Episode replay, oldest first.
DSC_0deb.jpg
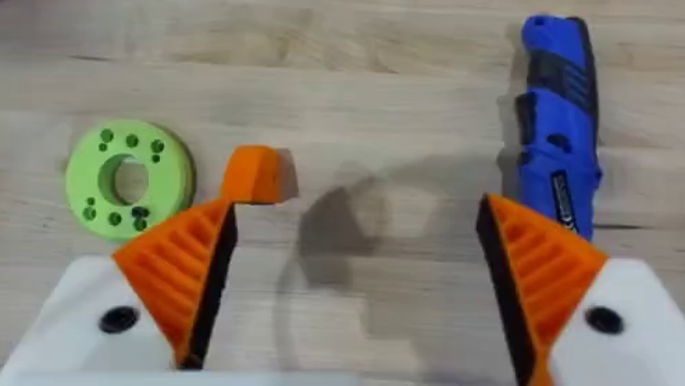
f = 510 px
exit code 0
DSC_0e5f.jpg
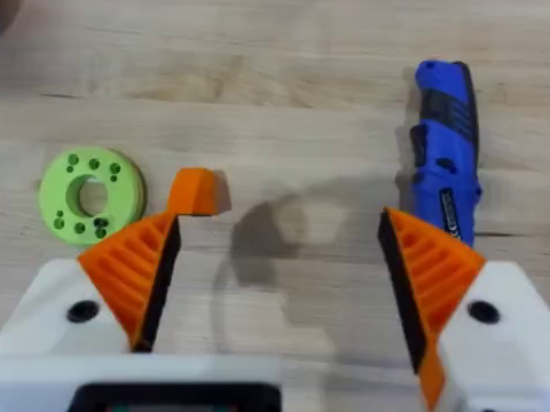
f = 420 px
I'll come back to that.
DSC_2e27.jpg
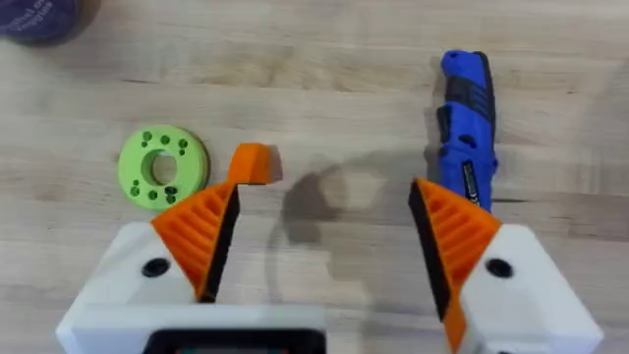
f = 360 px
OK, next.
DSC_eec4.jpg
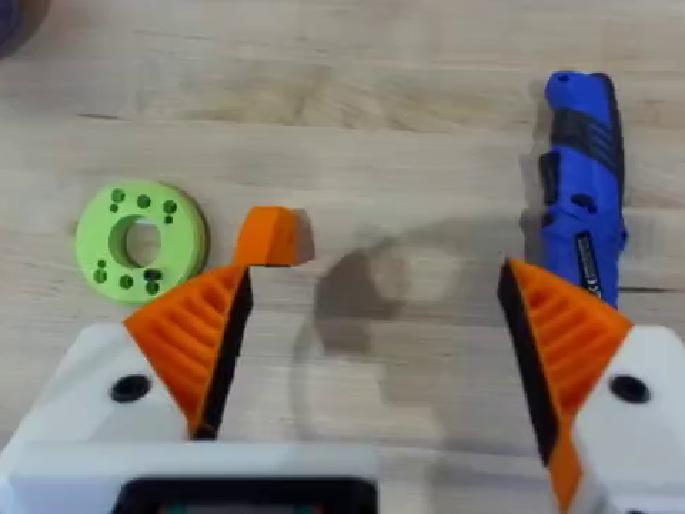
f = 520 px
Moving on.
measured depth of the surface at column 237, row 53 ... 0.391m
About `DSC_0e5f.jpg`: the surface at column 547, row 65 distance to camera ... 0.373m
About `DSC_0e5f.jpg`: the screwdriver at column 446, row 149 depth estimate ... 0.337m
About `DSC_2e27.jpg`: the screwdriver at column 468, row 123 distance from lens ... 0.337m
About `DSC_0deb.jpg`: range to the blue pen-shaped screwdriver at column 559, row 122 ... 0.334m
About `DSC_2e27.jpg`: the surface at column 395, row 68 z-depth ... 0.380m
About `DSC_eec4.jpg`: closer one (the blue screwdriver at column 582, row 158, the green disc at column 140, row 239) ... the blue screwdriver
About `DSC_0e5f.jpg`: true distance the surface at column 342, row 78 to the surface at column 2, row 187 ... 0.330m
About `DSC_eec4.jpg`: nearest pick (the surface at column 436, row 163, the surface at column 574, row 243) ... the surface at column 574, row 243
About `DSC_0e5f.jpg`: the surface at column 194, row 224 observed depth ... 0.381m
